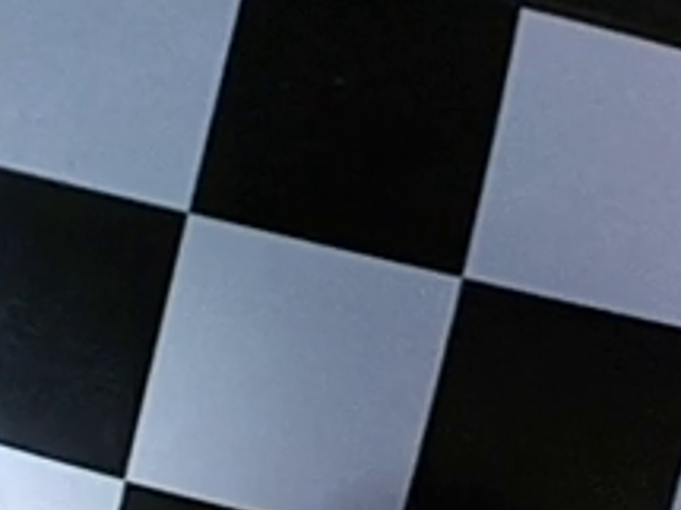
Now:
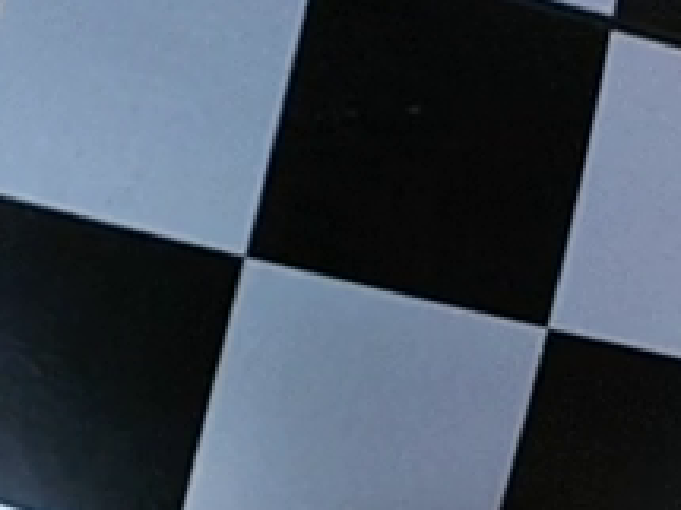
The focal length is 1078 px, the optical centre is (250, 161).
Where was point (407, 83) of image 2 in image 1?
[333, 58]
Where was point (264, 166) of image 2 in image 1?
[205, 132]
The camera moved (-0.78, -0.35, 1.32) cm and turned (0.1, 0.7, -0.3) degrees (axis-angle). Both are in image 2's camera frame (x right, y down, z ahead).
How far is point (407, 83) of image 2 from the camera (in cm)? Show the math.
In image 1: (333, 58)
Lens distortion: small
With the camera's turn undone = (333, 58) rotated by (-0.1, -0.7, 0.3) degrees = (320, 60)
Parallax in x = 320 - 407 = -87 px
Pixels from centre = 320 - 250 = 70 px
Depth = (focal length · move right - pixels from centre · move ahead) / parallax = (1078 · (-0.78) - 70 · 1.32) / (-87) = (-840.84 - 92.4) / (-87) = -933.24 / (-87) = 10.7 cm
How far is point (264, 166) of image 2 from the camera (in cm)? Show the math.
In image 1: (205, 132)
Lens distortion: small
With the camera's turn undone = (205, 132) rotated by (-0.1, -0.7, 0.3) degrees = (192, 134)
Parallax in x = 192 - 264 = -72 px
Pixels from centre = 192 - 250 = -58 px
Depth = (focal length · move right - pixels from centre · move ahead) / parallax = (1078 · (-0.78) - (-58) · 1.32) / (-72) = (-840.84 - (-76.56)) / (-72) = -764.28 / (-72) = 10.6 cm
